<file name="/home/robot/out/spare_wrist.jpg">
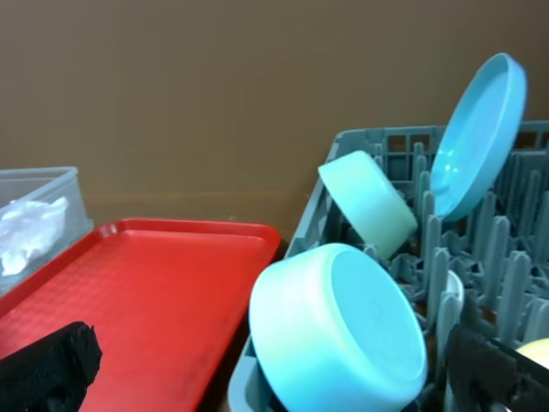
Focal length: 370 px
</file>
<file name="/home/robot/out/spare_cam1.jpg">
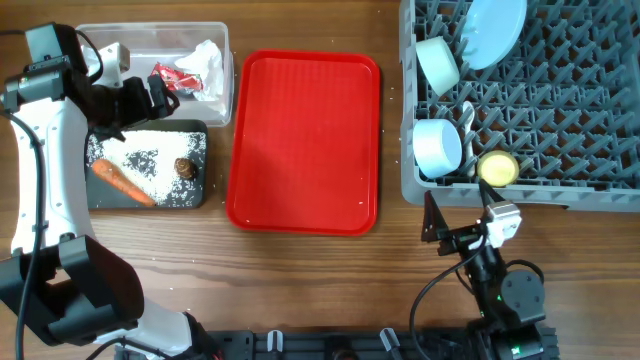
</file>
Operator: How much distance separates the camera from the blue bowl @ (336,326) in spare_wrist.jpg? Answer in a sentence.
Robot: The depth at the blue bowl @ (336,326) in spare_wrist.jpg is 187 millimetres.
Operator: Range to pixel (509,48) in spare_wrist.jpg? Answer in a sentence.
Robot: The depth of pixel (509,48) in spare_wrist.jpg is 493 millimetres.
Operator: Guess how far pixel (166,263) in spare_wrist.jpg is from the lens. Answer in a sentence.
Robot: The camera's distance to pixel (166,263) in spare_wrist.jpg comes out to 475 millimetres.
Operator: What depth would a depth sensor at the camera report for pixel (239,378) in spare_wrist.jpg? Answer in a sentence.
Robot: From the lens, pixel (239,378) in spare_wrist.jpg is about 190 millimetres away.
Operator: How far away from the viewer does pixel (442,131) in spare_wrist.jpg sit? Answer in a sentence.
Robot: From the lens, pixel (442,131) in spare_wrist.jpg is about 537 millimetres away.
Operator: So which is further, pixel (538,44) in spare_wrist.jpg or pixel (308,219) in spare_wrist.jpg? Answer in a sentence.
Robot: In terms of distance to the camera, between pixel (538,44) in spare_wrist.jpg and pixel (308,219) in spare_wrist.jpg the larger belongs to pixel (538,44) in spare_wrist.jpg.
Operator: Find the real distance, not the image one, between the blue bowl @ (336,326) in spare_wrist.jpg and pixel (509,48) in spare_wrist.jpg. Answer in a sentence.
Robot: Measured in 3D, the distance from the blue bowl @ (336,326) in spare_wrist.jpg to pixel (509,48) in spare_wrist.jpg is 496 millimetres.
